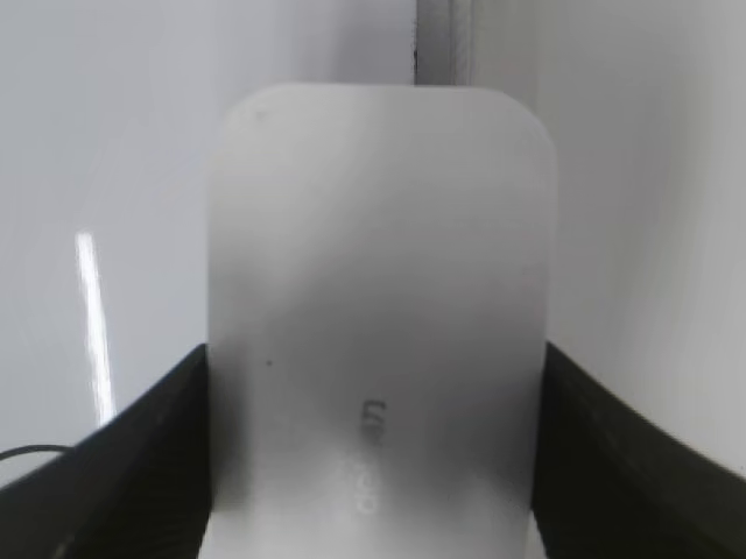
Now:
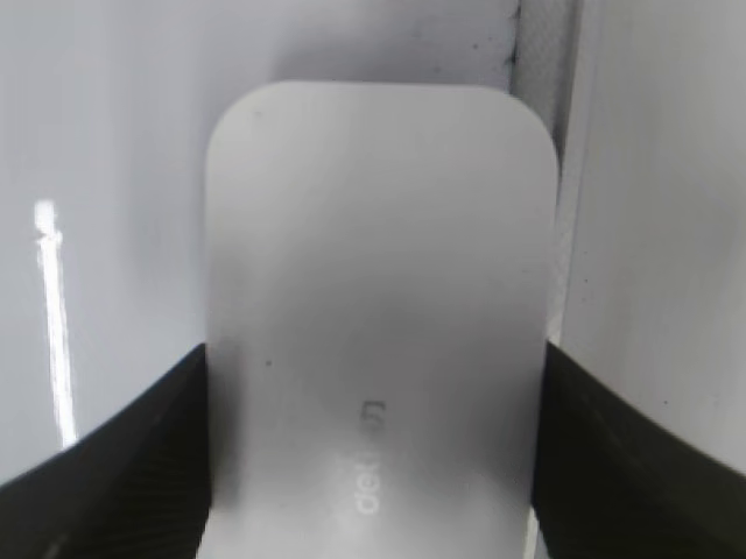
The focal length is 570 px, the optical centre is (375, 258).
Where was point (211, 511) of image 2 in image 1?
moved
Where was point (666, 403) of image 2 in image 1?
[555, 237]
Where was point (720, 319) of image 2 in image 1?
[590, 166]
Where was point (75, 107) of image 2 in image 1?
[107, 36]
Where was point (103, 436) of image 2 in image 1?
on the gripper
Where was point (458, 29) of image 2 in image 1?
out of view
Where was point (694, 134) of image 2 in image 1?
[553, 24]
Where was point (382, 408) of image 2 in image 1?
moved
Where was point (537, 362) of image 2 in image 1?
on the gripper
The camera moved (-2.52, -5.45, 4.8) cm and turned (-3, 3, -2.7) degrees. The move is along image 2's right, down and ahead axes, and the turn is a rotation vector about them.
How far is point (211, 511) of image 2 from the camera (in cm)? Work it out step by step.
Match in image 1: it moved, so can't triangulate
Depth by eye ~ 10.4 cm
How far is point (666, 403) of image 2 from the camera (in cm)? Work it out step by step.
Match in image 1: (555, 237)
Lens distortion: small
Corrected for the turn = (555, 237) rotated by (3, -3, 2.7) degrees = (525, 215)
Shift in y = 215 - 403 = -188 px
Pixels from centre = 215 - 258 = -43 px
Depth = (focal length * move down - pixels from centre * move ahead) / shift = (570 * (-5.45) - (-43) * 4.8) / (-188) = (-3106.5 - (-206.4)) / (-188) = -2900.1 / (-188) = 15.4 cm
